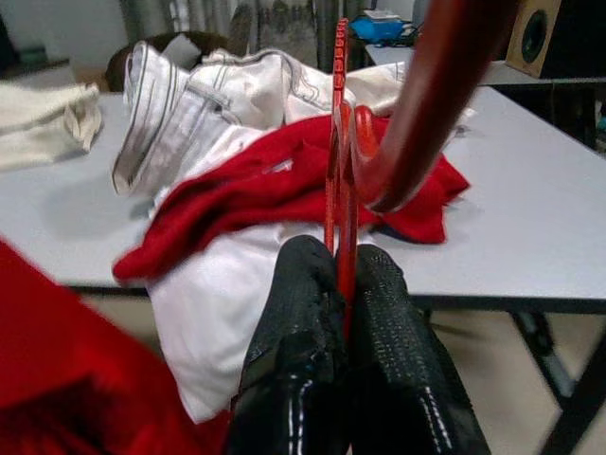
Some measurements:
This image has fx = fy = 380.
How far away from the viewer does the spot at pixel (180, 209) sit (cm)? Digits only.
31.5

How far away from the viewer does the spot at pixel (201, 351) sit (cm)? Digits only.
28.6

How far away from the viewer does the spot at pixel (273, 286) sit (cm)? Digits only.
7.3

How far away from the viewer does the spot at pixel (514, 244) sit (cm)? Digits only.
34.3

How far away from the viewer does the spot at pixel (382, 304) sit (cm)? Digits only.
6.8

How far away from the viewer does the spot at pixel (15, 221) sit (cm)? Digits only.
42.4

